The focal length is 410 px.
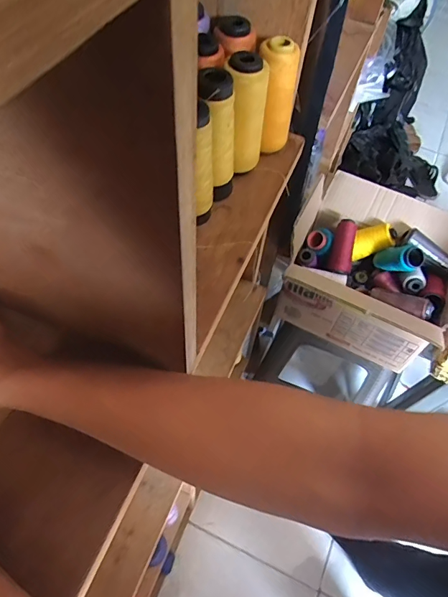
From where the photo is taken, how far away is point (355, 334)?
0.86 meters

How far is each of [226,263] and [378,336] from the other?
1.817 ft

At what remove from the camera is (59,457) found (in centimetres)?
28.9

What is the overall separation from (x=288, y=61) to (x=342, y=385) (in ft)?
3.77

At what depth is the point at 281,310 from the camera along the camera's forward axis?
90.9 centimetres

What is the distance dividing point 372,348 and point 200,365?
0.41 m

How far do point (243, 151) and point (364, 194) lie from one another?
1.754 ft

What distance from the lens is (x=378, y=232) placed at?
83.0cm

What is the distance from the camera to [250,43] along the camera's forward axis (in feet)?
1.34

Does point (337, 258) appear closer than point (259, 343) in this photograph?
Yes

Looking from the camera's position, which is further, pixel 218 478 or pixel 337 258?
pixel 337 258

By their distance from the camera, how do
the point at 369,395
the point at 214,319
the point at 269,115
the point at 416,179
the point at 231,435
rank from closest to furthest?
1. the point at 231,435
2. the point at 214,319
3. the point at 269,115
4. the point at 369,395
5. the point at 416,179

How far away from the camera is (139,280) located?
225mm

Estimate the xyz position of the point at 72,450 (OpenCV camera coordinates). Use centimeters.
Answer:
(-10.7, 10.7, 29.1)

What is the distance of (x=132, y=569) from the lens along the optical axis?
1.700 ft

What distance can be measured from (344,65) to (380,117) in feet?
3.43

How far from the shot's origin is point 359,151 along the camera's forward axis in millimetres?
1558

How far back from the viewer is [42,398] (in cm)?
25.5

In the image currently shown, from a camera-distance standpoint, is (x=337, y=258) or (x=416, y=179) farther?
(x=416, y=179)

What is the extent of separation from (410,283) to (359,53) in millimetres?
417

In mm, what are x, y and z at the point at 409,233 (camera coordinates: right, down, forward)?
(368, -129, 822)

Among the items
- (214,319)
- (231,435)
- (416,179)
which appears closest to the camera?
(231,435)

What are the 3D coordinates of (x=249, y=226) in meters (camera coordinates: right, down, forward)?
(0.025, -0.071, 0.409)
